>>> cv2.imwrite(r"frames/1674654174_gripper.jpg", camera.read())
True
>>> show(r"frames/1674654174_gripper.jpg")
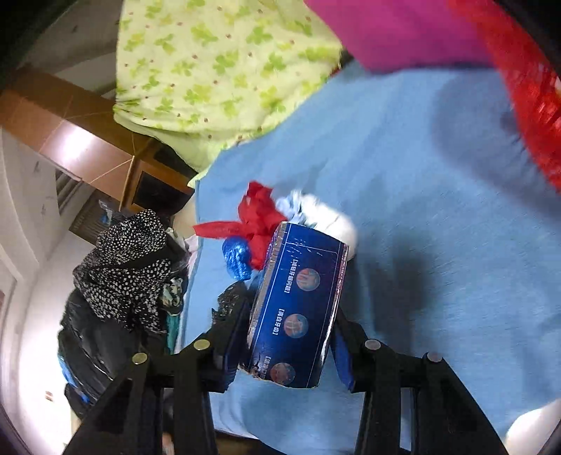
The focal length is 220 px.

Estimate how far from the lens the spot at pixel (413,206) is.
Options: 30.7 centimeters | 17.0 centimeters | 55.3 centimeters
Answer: 17.0 centimeters
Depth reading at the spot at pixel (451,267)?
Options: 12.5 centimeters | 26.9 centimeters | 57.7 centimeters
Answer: 12.5 centimeters
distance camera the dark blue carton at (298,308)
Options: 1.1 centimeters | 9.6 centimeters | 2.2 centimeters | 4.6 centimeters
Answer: 9.6 centimeters
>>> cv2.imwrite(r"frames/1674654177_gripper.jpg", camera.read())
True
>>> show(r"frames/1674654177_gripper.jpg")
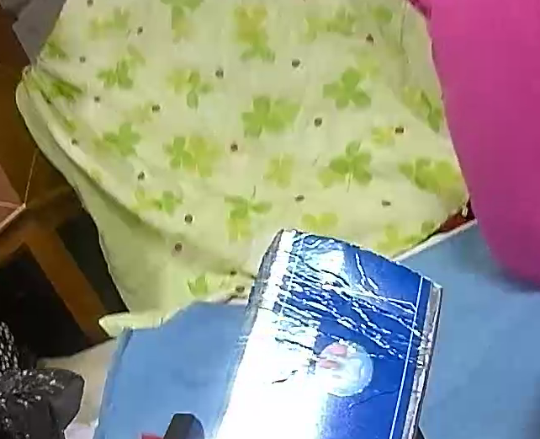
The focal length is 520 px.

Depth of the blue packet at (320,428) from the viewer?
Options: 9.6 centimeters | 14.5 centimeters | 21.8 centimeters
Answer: 9.6 centimeters
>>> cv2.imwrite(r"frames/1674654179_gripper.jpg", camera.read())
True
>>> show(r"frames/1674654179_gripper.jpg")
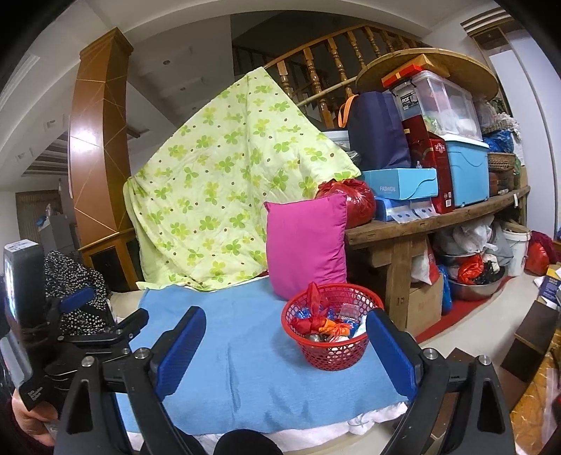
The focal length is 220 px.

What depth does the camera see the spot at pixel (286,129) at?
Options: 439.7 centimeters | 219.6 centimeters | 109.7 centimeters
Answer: 109.7 centimeters
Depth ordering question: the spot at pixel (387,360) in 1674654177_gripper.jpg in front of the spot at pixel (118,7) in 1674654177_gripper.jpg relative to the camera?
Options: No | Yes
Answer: Yes
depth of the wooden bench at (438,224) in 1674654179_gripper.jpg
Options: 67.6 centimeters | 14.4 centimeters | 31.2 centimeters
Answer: 67.6 centimeters
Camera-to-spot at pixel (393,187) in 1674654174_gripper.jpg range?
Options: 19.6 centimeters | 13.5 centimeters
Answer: 19.6 centimeters
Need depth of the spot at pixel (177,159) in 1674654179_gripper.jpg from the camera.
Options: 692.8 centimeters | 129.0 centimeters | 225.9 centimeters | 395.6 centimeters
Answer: 129.0 centimeters
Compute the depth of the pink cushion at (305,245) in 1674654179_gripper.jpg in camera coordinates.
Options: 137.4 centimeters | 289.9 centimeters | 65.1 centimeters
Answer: 65.1 centimeters
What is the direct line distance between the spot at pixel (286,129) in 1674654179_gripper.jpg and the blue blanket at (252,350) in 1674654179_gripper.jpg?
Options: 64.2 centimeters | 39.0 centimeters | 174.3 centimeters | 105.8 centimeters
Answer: 105.8 centimeters
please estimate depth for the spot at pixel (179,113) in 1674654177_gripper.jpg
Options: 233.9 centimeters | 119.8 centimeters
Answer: 119.8 centimeters
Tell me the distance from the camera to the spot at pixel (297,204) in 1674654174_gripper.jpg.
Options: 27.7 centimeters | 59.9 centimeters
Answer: 27.7 centimeters
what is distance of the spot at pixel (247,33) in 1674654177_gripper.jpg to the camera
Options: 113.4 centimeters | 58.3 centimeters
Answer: 113.4 centimeters
